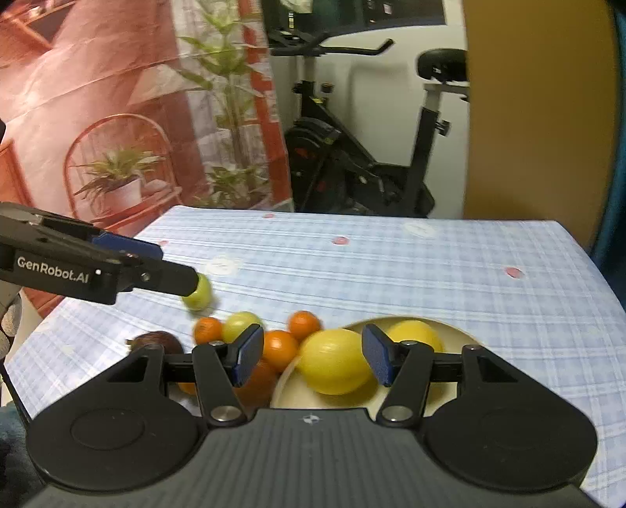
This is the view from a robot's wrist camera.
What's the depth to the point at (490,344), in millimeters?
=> Maybe 242 mm.
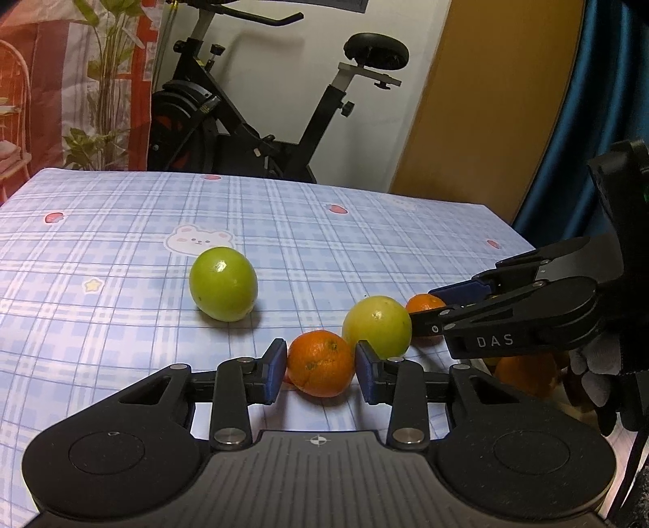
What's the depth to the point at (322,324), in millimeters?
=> Maybe 218 mm.
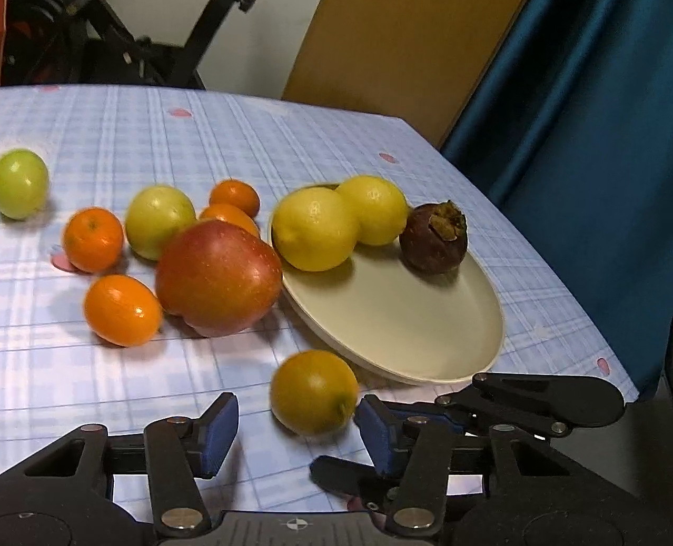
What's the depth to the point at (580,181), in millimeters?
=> Maybe 497 mm.
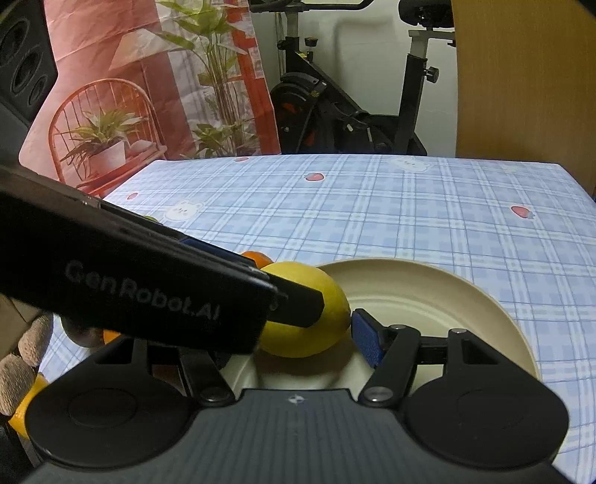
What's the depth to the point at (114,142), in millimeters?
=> Maybe 740 mm.
